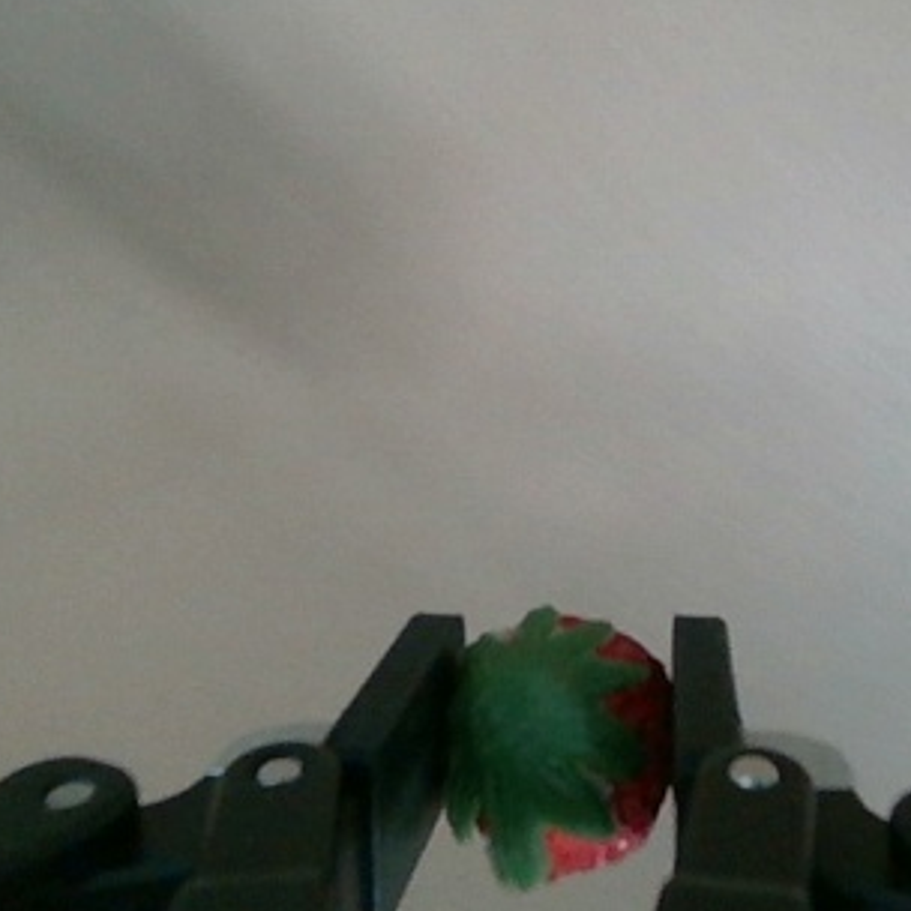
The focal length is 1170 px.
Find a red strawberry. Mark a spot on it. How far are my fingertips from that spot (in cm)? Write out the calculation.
Where the fingertips would meet: at (559, 727), depth ≈ 16.4 cm
Red strawberry: at (558, 717), depth ≈ 13.4 cm
Ahead = object depth - fingertip depth = 13.4 - 16.4 = -3.0 cm
Right of the fingertips ≈ 0.2 cm
Down from the fingertips ≈ -1.3 cm
Straight-line distance = √(ahead² + right² + down²) = √((-3.0)² + 0.2² + (-1.3)²) = 3.3 cm
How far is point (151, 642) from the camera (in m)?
0.269
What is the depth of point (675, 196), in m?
0.263
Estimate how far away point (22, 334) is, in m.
0.250
